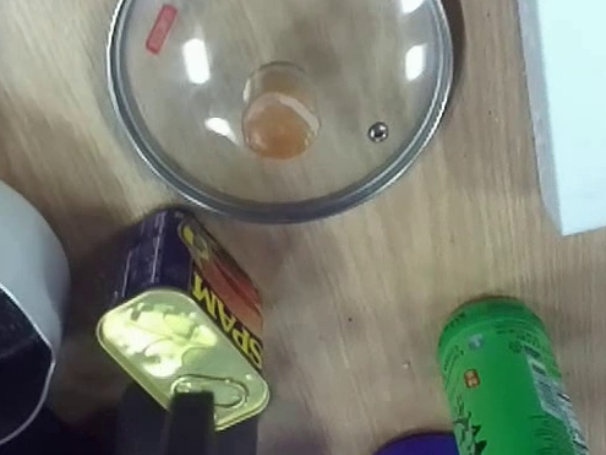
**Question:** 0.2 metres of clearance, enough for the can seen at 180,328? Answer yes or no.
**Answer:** Yes

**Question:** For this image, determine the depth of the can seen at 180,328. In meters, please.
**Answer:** 0.44 metres

